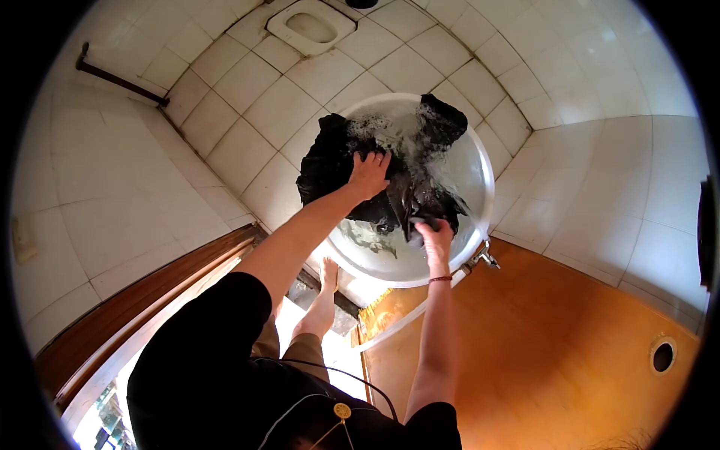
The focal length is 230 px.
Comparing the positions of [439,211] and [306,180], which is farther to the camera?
[439,211]

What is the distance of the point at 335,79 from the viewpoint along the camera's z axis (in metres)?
0.955

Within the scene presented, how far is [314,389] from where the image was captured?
261 mm

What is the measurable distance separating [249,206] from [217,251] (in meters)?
0.494

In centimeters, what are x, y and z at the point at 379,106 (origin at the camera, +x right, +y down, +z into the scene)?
(3.6, -30.7, 49.7)

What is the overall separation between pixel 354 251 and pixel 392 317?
38.0cm

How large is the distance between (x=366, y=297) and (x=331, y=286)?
234 millimetres

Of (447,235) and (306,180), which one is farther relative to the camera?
(306,180)

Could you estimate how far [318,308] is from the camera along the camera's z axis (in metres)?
0.768

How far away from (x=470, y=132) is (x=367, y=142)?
0.936 feet

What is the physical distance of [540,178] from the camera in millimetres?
788

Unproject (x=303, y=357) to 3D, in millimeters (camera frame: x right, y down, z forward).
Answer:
(-170, 345, 561)

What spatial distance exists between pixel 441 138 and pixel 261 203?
2.781ft

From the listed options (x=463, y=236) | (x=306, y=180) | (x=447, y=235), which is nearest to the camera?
(x=447, y=235)

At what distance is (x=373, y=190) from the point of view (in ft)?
1.607

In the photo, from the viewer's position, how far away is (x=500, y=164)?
1.085 m

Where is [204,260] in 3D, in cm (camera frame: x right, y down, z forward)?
(-42.3, 7.2, 50.2)

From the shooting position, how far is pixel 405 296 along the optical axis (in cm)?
88.0

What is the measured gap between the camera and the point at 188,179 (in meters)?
0.706

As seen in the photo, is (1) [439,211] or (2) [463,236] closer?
(1) [439,211]

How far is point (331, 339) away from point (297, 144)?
3.249ft

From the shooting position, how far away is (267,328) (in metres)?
0.554

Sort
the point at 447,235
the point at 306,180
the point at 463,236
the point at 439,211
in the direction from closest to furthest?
the point at 447,235, the point at 306,180, the point at 439,211, the point at 463,236
